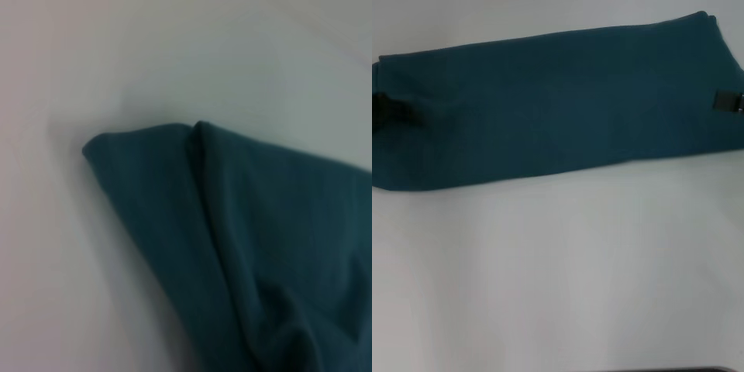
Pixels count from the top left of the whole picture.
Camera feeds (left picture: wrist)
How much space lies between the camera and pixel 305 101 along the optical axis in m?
0.316

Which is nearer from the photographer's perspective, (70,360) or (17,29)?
(70,360)

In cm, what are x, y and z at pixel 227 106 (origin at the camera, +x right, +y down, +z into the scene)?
(2.4, -4.5, 26.8)

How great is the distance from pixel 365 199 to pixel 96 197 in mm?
192

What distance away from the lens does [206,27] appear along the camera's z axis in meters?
0.281

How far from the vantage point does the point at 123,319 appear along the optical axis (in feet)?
0.628

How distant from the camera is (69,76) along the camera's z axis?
214mm

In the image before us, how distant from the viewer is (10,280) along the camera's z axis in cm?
17.2

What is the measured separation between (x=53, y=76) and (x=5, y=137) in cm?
3.8

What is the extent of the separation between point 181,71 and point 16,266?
0.446 feet

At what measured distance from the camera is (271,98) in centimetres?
29.4

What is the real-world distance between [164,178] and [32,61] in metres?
0.076

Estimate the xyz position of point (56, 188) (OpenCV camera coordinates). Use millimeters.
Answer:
(-52, 1, 193)

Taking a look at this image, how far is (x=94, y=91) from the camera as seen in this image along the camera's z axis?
8.65 inches

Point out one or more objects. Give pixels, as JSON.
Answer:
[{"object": "shirt", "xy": [286, 247]}]

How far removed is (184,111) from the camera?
248 mm

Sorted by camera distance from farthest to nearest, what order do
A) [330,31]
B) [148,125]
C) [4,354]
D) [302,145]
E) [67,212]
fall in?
[330,31] > [302,145] > [148,125] > [67,212] > [4,354]

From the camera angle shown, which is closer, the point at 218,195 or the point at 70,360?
the point at 70,360
